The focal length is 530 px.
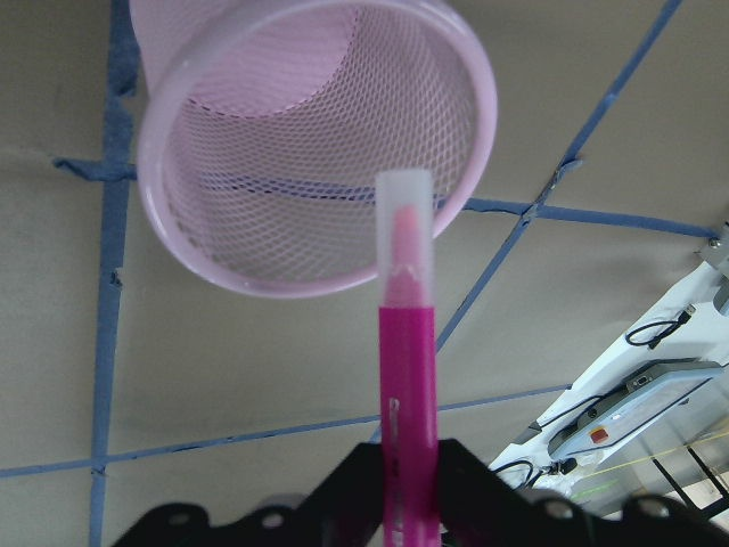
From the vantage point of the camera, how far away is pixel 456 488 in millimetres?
117

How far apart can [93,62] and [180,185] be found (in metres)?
0.076

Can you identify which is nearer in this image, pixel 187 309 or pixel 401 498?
pixel 401 498

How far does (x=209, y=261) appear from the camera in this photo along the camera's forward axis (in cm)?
13.8

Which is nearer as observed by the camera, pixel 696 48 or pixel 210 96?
pixel 210 96

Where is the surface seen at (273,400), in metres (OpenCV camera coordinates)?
(-0.069, 0.095, 0.395)

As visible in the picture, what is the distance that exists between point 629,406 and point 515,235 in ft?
2.290

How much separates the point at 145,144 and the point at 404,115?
0.301 ft

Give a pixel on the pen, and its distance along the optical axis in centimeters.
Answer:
(407, 331), 12.9 centimeters

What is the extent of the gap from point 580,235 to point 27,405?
1.206 ft

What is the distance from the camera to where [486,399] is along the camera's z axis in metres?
0.540

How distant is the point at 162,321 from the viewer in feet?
0.956

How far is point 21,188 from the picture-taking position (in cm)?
20.8

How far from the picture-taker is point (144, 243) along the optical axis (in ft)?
0.814

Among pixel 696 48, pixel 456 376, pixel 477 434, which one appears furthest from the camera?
pixel 477 434

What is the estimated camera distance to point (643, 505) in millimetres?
98

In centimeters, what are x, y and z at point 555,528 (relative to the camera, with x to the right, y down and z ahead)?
(3.3, 4.5, 9.4)

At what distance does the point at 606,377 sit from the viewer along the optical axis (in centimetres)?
86.0
